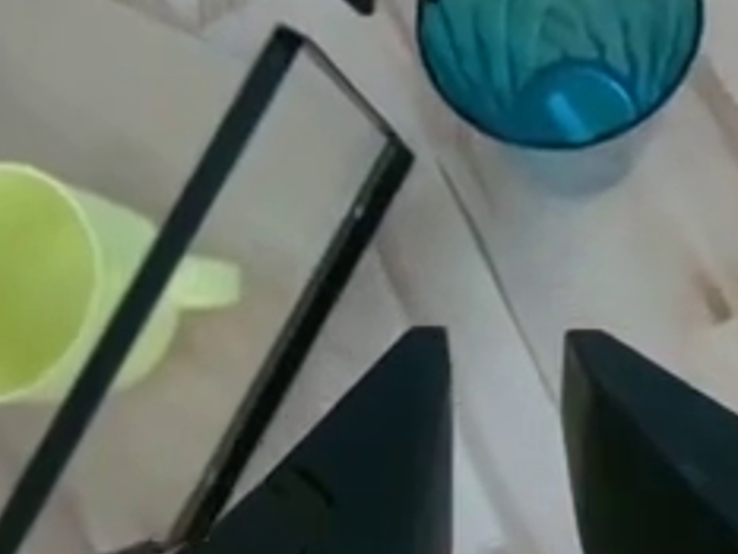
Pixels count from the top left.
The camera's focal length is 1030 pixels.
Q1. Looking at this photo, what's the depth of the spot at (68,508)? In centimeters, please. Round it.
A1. 51 centimeters, roughly.

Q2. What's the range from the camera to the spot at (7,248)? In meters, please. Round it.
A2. Close to 0.43 meters.

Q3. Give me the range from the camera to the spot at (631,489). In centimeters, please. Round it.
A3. Depth: 9 centimeters.

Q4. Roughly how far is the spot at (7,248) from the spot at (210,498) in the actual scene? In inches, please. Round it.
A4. About 6 inches apart.

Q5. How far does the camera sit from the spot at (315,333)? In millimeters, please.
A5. Its depth is about 484 millimeters.

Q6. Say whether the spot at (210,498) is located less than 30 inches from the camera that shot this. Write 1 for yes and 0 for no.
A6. 1

